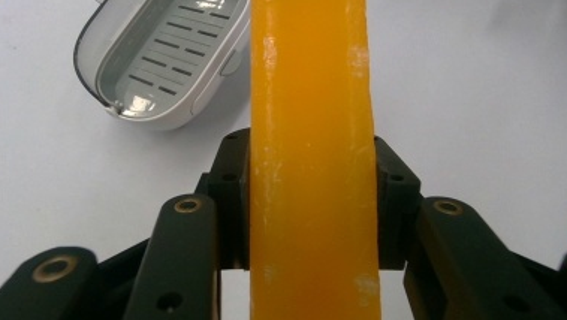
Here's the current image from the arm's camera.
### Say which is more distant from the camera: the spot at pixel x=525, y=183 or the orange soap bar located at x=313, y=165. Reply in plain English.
Comparing the spot at pixel x=525, y=183 with the orange soap bar located at x=313, y=165, the object at greater depth is the spot at pixel x=525, y=183.

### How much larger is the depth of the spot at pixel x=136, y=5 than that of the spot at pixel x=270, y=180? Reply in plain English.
The range offset of the spot at pixel x=136, y=5 beyond the spot at pixel x=270, y=180 is 14.9 cm.

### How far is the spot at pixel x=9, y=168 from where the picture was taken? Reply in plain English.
The scene depth at the spot at pixel x=9, y=168 is 24.0 cm.

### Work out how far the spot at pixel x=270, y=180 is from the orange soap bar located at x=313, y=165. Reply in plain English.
The actual distance between the spot at pixel x=270, y=180 and the orange soap bar located at x=313, y=165 is close to 1.2 cm.

